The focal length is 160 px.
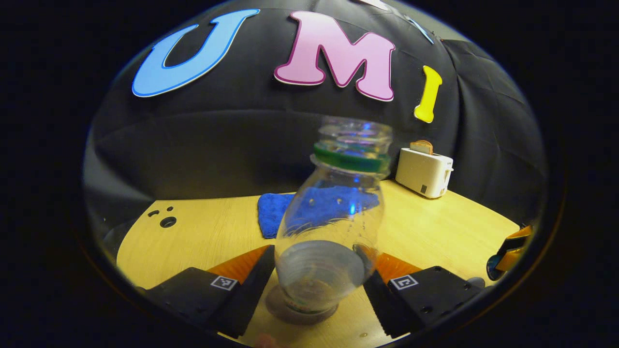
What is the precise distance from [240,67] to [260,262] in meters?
0.387

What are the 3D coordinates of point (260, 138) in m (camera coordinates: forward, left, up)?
(0.334, 0.114, 0.099)

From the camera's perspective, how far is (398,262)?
0.096 m

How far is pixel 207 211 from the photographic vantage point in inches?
12.61

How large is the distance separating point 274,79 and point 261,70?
1.58 inches

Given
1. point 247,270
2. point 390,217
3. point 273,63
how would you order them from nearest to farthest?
1. point 247,270
2. point 273,63
3. point 390,217

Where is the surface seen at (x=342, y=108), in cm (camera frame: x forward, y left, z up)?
(35.4, -8.4, 19.8)

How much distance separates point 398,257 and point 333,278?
21.8cm

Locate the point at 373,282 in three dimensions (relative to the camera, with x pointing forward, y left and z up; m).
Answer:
(0.078, -0.045, -0.085)

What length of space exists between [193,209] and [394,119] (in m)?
0.669

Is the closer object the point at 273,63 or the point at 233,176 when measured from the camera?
the point at 273,63

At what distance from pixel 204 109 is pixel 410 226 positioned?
0.569 metres

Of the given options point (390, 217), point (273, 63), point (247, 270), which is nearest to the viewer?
point (247, 270)

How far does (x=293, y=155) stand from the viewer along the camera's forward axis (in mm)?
380

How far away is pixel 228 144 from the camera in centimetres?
31.5

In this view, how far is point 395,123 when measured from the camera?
1.407ft

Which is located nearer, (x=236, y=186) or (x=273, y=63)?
(x=273, y=63)

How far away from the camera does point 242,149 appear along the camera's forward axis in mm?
333

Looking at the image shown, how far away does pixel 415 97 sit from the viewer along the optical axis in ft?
1.305

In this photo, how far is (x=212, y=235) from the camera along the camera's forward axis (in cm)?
25.0

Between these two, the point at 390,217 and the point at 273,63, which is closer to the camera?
the point at 273,63

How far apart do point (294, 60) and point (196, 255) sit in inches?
19.57

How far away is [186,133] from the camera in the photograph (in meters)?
0.263
